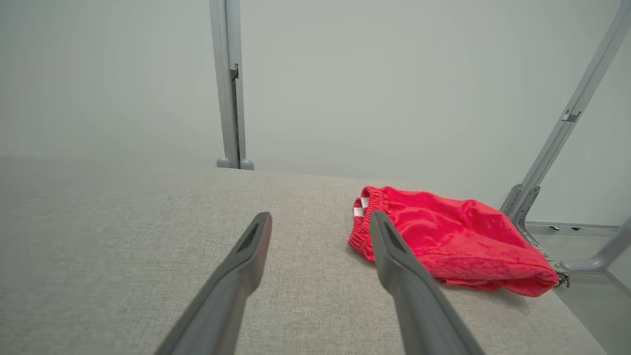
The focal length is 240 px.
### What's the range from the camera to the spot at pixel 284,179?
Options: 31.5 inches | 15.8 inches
15.8 inches

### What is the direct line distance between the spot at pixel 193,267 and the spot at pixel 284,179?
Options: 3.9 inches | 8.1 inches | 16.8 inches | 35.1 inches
8.1 inches

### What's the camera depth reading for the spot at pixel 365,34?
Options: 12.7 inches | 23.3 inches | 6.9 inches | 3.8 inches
23.3 inches

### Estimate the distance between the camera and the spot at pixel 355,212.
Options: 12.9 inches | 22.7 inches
12.9 inches

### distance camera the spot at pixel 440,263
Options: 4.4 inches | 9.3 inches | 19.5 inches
9.3 inches

